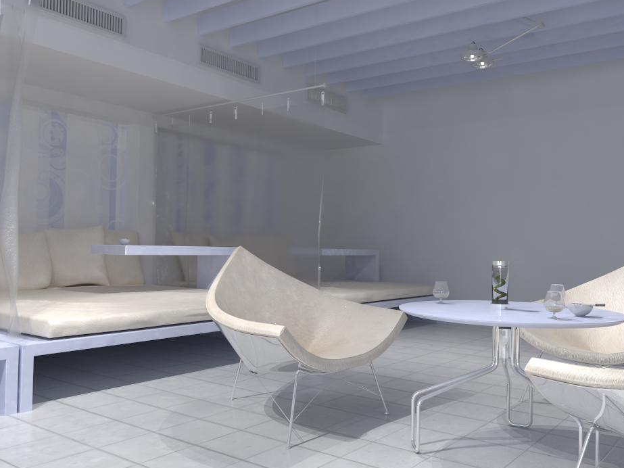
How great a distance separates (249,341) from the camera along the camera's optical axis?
7.56 ft

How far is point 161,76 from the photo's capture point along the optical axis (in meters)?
4.56

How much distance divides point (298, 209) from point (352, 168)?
2935 millimetres

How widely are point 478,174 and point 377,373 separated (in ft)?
11.2

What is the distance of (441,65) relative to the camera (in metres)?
5.81

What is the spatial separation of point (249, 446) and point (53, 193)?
366 cm

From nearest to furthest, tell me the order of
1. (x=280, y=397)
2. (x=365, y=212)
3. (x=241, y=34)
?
1. (x=280, y=397)
2. (x=241, y=34)
3. (x=365, y=212)

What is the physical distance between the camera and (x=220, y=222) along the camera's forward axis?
509cm

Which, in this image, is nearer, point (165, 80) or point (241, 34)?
point (165, 80)

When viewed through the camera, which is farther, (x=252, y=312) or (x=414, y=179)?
(x=414, y=179)

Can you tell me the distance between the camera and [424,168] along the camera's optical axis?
267 inches

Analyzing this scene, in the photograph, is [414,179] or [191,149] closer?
[191,149]

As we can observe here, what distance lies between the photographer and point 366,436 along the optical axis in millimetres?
2417

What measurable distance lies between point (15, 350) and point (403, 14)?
347cm

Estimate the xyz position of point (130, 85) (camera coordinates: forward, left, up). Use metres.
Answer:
(4.72, 1.42, 1.16)

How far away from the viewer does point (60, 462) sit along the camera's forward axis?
6.83 feet

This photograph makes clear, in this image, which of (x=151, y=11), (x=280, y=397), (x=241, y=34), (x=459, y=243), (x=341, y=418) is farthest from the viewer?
(x=459, y=243)

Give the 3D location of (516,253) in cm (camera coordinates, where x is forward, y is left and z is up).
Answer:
(612, -209, -20)

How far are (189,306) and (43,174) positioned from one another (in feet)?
7.72

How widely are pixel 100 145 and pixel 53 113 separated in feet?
1.64

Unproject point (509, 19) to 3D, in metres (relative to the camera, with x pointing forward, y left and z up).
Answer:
(4.70, -1.56, 1.69)

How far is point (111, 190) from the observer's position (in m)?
5.59

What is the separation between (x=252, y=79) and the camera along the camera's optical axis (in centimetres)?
531
